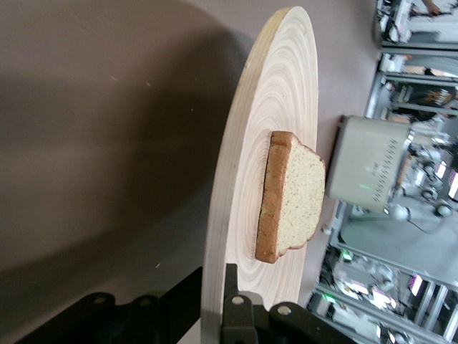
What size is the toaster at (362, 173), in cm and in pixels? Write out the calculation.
Real span ≈ 23.8 cm
Endpoints: (355, 204), (376, 120)
Span in the image = √((376 − 355)² + (204 − 120)²) = 87 px
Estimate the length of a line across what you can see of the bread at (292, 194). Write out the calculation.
Real span ≈ 10.0 cm
Endpoints: (284, 254), (300, 142)
Span in the image = √((300 − 284)² + (254 − 142)²) = 113 px
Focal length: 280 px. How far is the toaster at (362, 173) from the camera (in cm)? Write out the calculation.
Depth = focal length × real span / span in the image = 280 × 23.8 / 87 = 76.6 cm
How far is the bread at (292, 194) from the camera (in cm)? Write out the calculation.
Depth = focal length × real span / span in the image = 280 × 10.0 / 113 = 24.8 cm
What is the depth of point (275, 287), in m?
0.290
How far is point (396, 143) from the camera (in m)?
0.704
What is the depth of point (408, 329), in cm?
134.7
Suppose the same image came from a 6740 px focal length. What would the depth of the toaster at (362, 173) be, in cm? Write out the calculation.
Depth = focal length × real span / span in the image = 6740 × 23.8 / 87 = 1843.8 cm
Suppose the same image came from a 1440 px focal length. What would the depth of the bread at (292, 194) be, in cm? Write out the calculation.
Depth = focal length × real span / span in the image = 1440 × 10.0 / 113 = 127.4 cm
